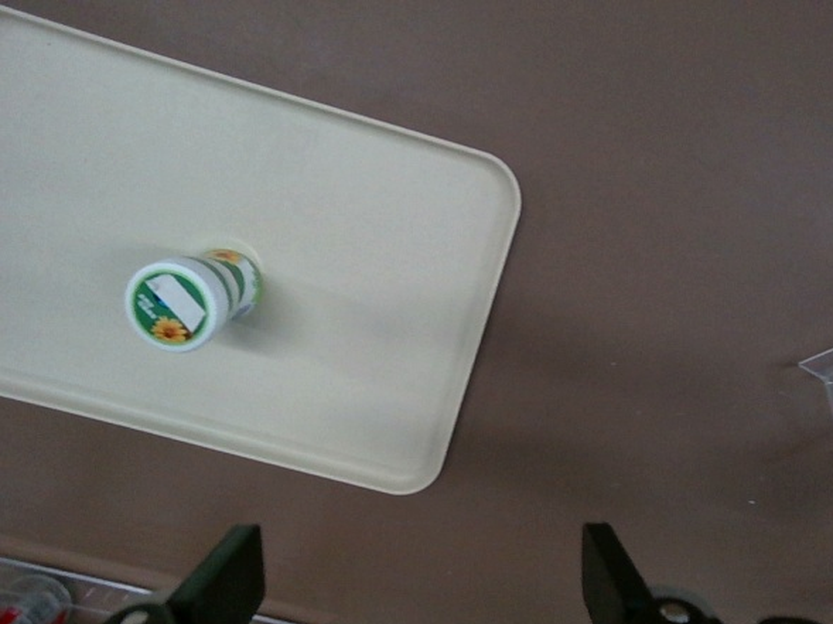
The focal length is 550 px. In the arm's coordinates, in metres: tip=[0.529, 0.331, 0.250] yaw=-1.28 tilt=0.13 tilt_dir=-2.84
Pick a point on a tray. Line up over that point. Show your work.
Tray: at (139, 156)
Going straight down, the gripper lands at: (446, 322)
Gap right in the picture ≈ -0.210 m
Gap up in the picture ≈ 0.124 m
Picture right, in the arm's axes = (cos(yaw), sin(yaw)) = (cos(-1.28), sin(-1.28)) = (0.287, -0.958)
Picture up, in the arm's axes = (-sin(yaw), cos(yaw)) = (0.958, 0.287)
Move = gap right × picture right + gap up × picture up = -0.210 × (0.287, -0.958) + 0.124 × (0.958, 0.287) = (0.059, 0.237) m
New position = tip + move = (0.529, 0.331) + (0.059, 0.237) = (0.588, 0.568) m
Length of the move = √(0.059² + 0.237²) = 0.244 m
Lined up before moving (within 0.02 m)? 0.244 ≥ 0.02, so no
